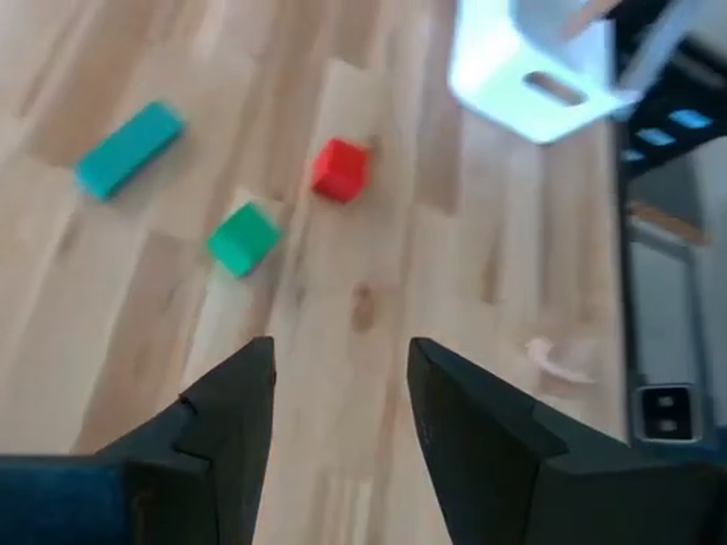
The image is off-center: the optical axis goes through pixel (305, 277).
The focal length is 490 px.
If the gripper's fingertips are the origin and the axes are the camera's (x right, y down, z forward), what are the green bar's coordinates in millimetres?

-117, -97, 188

